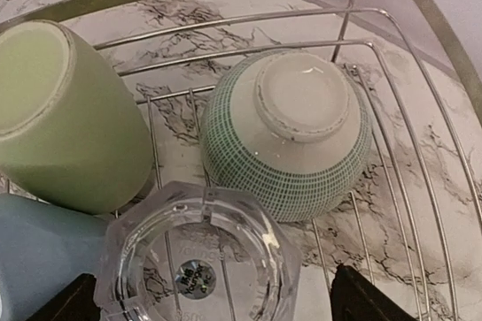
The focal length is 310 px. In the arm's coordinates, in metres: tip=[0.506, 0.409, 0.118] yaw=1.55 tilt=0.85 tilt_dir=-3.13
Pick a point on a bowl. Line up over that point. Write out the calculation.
Bowl: pixel (284, 139)
Spot straight below the gripper: (213, 292)
Error right in the image: about 0.035 m
Error up in the image: about 0.066 m
Image right, in the arm's axes = (cos(yaw), sin(yaw)) = (cos(1.55), sin(1.55)) = (0.021, 1.000)
Image up, in the arm's axes = (-sin(yaw), cos(yaw)) = (-1.000, 0.021)
Move = error right * image right + error up * image up = 0.035 * (0.021, 1.000) + 0.066 * (-1.000, 0.021) = (-0.065, 0.036) m
New position = tip + move = (0.506, 0.409) + (-0.065, 0.036) = (0.441, 0.445) m
Length of the move = sqrt((-0.065)^2 + 0.036^2) = 0.074 m
Lined up before moving (within 0.02 m)? 0.074 >= 0.02, so no
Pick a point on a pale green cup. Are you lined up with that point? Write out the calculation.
Pale green cup: pixel (52, 117)
Spot straight below the gripper: (213, 292)
Error right in the image: about -0.054 m
Error up in the image: about 0.057 m
Image right, in the arm's axes = (cos(yaw), sin(yaw)) = (cos(1.55), sin(1.55)) = (0.021, 1.000)
Image up, in the arm's axes = (-sin(yaw), cos(yaw)) = (-1.000, 0.021)
Move = error right * image right + error up * image up = -0.054 * (0.021, 1.000) + 0.057 * (-1.000, 0.021) = (-0.058, -0.053) m
New position = tip + move = (0.506, 0.409) + (-0.058, -0.053) = (0.448, 0.356) m
Length of the move = sqrt((-0.058)^2 + (-0.053)^2) = 0.079 m
Lined up (within 0.02 m)? 0.079 >= 0.02, so no
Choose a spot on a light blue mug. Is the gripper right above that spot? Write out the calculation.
Light blue mug: pixel (9, 250)
Spot straight below the gripper: (213, 292)
Error right in the image: about -0.061 m
Error up in the image: about 0.010 m
Image right, in the arm's axes = (cos(yaw), sin(yaw)) = (cos(1.55), sin(1.55)) = (0.021, 1.000)
Image up, in the arm's axes = (-sin(yaw), cos(yaw)) = (-1.000, 0.021)
Move = error right * image right + error up * image up = -0.061 * (0.021, 1.000) + 0.010 * (-1.000, 0.021) = (-0.011, -0.061) m
New position = tip + move = (0.506, 0.409) + (-0.011, -0.061) = (0.495, 0.348) m
Length of the move = sqrt((-0.011)^2 + (-0.061)^2) = 0.062 m
Lined up (within 0.02 m)? 0.062 >= 0.02, so no
